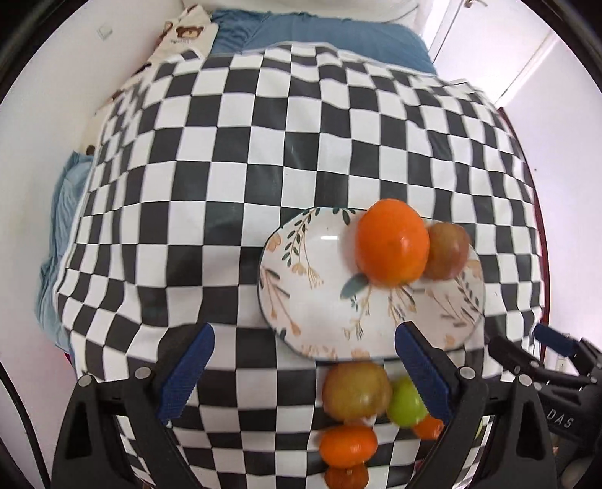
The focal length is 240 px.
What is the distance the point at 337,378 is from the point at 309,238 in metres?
0.145

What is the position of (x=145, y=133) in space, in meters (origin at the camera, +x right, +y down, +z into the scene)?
(-0.183, -0.134, 0.210)

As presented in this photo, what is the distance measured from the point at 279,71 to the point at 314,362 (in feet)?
1.090

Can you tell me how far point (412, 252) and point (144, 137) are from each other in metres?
0.312

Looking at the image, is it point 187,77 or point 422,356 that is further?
point 187,77

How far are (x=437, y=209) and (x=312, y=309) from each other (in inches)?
7.90

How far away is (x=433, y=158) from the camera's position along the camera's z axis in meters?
0.261

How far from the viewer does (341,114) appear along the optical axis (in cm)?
24.4

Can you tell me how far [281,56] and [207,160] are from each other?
19.5 cm

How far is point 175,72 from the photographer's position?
0.211 meters

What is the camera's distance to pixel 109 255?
0.750 feet

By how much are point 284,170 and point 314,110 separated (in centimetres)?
8.2

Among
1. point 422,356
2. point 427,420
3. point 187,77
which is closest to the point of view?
point 422,356

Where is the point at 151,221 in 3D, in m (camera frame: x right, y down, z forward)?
(-0.154, -0.025, 0.206)

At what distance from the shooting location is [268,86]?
22.8 cm

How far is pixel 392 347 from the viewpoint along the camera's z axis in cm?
21.0

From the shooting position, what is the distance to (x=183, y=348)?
8.4 centimetres

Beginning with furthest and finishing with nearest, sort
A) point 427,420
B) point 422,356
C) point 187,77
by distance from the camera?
point 187,77 → point 427,420 → point 422,356

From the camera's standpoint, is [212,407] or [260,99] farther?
[260,99]

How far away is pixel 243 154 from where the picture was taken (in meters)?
0.229

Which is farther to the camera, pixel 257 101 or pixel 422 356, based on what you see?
pixel 257 101

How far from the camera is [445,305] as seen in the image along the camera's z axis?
0.785 feet

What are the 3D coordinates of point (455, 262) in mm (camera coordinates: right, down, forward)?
(164, 17, 209)
